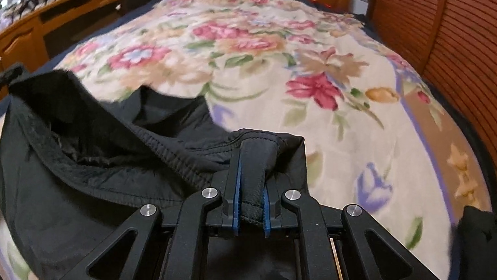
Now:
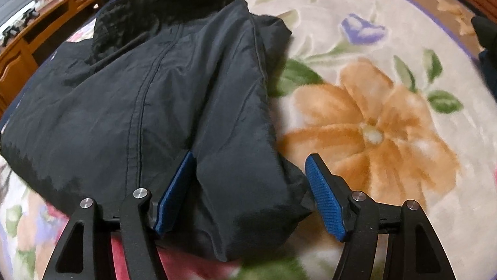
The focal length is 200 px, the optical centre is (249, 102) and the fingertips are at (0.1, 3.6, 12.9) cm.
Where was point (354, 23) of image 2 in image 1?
[368, 180]
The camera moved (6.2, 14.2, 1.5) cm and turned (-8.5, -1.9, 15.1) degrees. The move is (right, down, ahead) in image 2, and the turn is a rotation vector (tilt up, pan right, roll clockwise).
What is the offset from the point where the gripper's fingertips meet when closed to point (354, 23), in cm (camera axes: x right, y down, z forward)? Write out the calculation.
Same point in image 1: (368, 180)
Lens distortion: too large to triangulate
Estimated depth ≈ 24.2 cm
Right of the camera ≈ 15.0 cm
Down from the camera ≈ -11.2 cm
From the fingertips = (right, down, depth) − fingertips = (15.0, -11.2, 24.2) − (0.1, 3.6, 12.9) = (14.9, -14.8, 11.3) cm
Between the fingers? no
